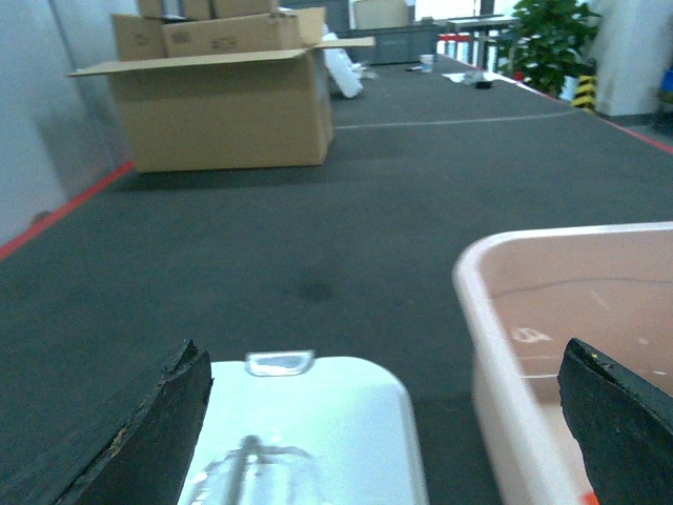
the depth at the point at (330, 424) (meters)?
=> Looks like 0.357 m.
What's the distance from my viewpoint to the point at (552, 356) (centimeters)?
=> I'd say 35.6 cm.
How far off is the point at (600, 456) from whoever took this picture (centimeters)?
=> Roughly 8.7 cm.
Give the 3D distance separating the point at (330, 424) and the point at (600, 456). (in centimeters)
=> Roughly 29.4 cm in a straight line.
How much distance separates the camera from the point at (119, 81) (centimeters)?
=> Estimated at 91.4 cm.
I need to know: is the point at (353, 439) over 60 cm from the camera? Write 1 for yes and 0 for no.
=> 0
